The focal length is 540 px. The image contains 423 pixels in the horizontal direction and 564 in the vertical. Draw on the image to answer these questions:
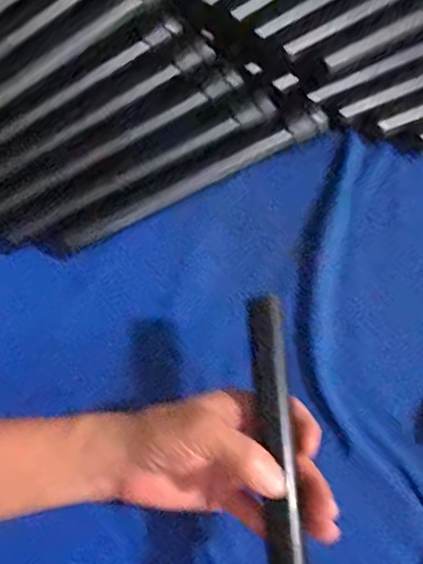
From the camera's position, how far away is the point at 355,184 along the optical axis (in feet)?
1.623

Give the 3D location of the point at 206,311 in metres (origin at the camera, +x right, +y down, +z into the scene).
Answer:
(-0.005, 0.025, 0.431)

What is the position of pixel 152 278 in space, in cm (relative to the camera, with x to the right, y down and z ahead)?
(-4.8, -0.1, 43.6)

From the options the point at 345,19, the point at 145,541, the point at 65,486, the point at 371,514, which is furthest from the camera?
the point at 345,19

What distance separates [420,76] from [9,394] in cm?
45.4

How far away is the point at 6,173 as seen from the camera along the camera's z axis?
1.419 feet

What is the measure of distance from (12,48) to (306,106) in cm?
24.7

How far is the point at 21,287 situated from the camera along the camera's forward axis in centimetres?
41.8

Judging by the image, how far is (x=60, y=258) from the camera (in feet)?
1.405

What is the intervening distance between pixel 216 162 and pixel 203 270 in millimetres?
94

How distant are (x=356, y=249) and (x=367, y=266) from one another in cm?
1.8

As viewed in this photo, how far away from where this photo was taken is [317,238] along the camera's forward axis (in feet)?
1.543

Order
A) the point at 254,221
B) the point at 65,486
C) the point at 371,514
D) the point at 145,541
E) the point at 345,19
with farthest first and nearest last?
the point at 345,19, the point at 254,221, the point at 371,514, the point at 145,541, the point at 65,486

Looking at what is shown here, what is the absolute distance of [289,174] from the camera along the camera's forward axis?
48.0 centimetres

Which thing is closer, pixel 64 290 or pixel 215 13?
pixel 64 290

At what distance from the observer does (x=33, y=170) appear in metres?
0.438

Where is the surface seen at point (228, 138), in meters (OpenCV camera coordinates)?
(0.013, -0.117, 0.477)

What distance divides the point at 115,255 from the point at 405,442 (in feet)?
0.895

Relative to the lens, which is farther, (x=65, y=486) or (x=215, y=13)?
(x=215, y=13)

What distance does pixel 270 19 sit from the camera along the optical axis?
50.3cm

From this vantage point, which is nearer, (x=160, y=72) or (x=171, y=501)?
(x=171, y=501)

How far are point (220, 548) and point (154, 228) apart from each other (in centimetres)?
25.1

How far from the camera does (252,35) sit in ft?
1.637
